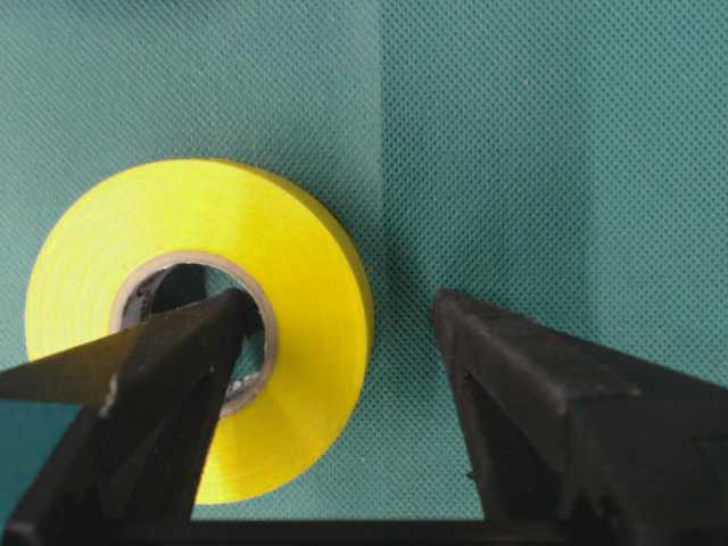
Query: Camera-to-pixel (x=621, y=230) range?
Options: 260 millimetres | 61 millimetres | 160 millimetres | 98 millimetres
Result: 160 millimetres
Query: Identify whichever of pixel (x=412, y=439) and pixel (x=356, y=347) lies farther from the camera.
Options: pixel (x=356, y=347) | pixel (x=412, y=439)
Result: pixel (x=412, y=439)
Query: Say the depth of pixel (x=404, y=143).
Options: 297 millimetres | 161 millimetres
Result: 161 millimetres
Query: Estimate the distance from the camera to pixel (x=489, y=206).
Options: 99 millimetres | 162 millimetres
Result: 162 millimetres
Query: Need depth of pixel (x=567, y=181) from the camera.
Options: 113 millimetres | 80 millimetres | 57 millimetres | 159 millimetres
Result: 159 millimetres
